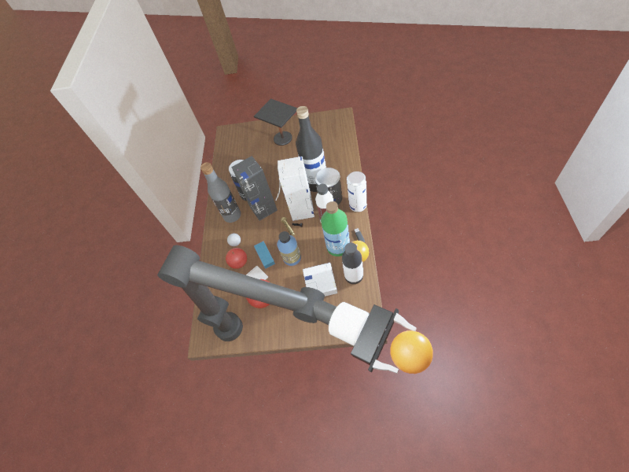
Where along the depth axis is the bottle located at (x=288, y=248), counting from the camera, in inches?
The estimated depth of the bottle located at (x=288, y=248) from the camera is 41.5 in.
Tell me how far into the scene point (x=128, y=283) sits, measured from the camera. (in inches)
The depth of point (x=128, y=283) is 88.2 in.
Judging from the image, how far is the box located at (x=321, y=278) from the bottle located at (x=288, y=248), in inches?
A straight line from the box located at (x=321, y=278) to the bottle located at (x=288, y=248) would be 4.7 in long.
